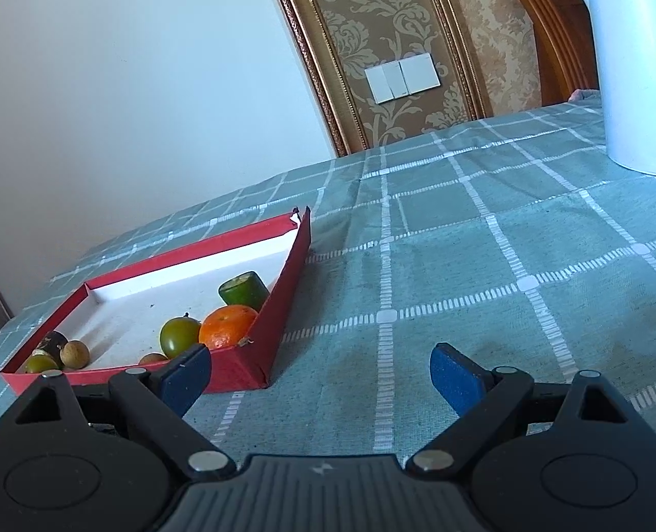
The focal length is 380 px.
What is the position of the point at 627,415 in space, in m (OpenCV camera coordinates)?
(0.067, 0.034, 0.061)

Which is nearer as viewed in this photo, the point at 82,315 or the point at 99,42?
the point at 82,315

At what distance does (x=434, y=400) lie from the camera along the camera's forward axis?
0.548ft

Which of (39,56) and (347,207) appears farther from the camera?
(39,56)

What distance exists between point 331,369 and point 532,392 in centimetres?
14.1

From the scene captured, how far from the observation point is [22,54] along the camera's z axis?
0.708 m

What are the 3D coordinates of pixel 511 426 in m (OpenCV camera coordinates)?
(0.041, 0.035, 0.072)

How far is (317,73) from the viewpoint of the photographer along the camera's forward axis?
31.24 inches

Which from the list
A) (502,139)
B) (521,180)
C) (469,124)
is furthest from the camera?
(469,124)

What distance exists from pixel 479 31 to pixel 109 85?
1.002 m

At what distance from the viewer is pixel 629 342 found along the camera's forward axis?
0.465 ft

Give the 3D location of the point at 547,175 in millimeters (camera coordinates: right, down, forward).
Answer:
(219, -89, 330)

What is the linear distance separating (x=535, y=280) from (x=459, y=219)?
0.117m

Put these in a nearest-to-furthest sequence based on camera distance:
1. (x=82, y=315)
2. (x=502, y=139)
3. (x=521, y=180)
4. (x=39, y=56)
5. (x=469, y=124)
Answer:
(x=521, y=180), (x=82, y=315), (x=502, y=139), (x=469, y=124), (x=39, y=56)

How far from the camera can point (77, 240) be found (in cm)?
95.0

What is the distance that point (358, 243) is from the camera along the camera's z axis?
34.1 cm

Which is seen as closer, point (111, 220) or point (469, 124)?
point (469, 124)

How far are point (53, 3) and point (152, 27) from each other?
1.172ft

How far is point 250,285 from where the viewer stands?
10.63 inches

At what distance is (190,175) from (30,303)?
51.8 cm

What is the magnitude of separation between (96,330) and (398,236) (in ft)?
1.095

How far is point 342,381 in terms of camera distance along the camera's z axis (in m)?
0.199

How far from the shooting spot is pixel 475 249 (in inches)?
10.51
